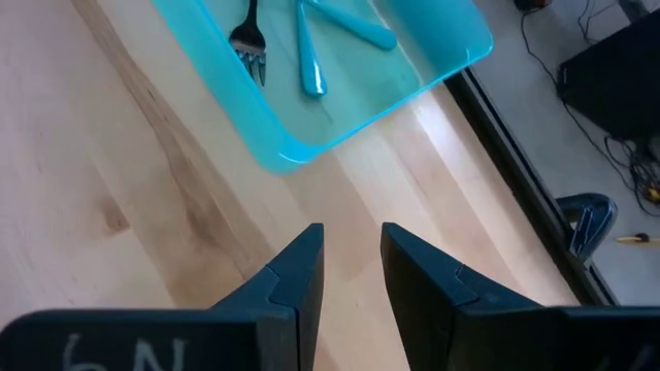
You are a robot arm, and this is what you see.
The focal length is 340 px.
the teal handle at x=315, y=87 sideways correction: 19 millimetres left
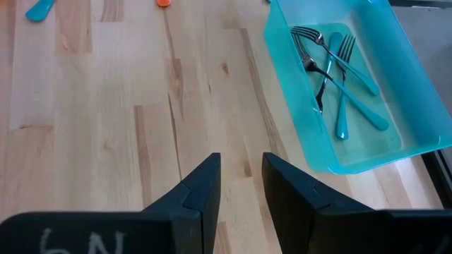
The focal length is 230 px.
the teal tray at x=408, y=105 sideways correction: 264 millimetres right
